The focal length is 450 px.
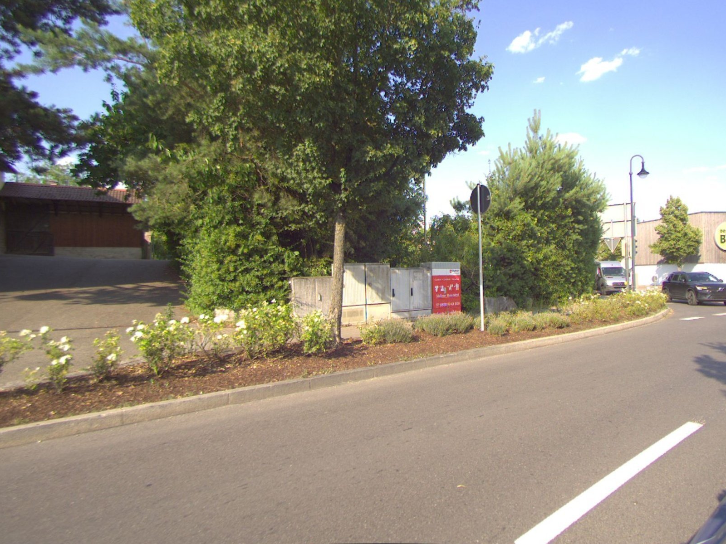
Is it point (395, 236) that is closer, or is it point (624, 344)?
point (624, 344)

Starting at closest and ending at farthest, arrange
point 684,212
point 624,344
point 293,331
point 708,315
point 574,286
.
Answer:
point 293,331 → point 624,344 → point 708,315 → point 574,286 → point 684,212

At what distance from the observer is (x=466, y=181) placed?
1636cm

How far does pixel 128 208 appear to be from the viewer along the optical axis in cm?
995

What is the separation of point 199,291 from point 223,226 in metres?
1.42

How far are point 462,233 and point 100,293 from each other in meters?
12.1

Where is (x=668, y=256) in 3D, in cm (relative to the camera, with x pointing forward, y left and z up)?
(5308, -3722, 183)

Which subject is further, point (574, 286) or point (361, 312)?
point (574, 286)

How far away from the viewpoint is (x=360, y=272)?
428 inches

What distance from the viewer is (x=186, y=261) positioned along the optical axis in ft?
35.9

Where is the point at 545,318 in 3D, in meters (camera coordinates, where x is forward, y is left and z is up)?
(10.31, -4.26, -1.06)

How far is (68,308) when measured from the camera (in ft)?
36.4

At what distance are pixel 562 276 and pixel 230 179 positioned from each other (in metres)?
13.9

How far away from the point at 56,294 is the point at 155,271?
6.54 m

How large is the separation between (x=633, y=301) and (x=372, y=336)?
438 inches

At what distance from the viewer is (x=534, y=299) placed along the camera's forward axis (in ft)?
53.6

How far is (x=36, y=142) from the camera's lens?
442 inches

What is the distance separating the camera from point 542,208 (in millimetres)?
15892

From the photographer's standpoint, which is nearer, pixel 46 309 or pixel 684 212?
pixel 46 309

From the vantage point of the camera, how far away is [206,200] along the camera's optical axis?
920cm

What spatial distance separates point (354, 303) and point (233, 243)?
309 cm

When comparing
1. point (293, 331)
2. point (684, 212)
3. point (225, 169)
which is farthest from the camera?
point (684, 212)

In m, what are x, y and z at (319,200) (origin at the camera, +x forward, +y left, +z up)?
(7.11, 0.67, 1.08)
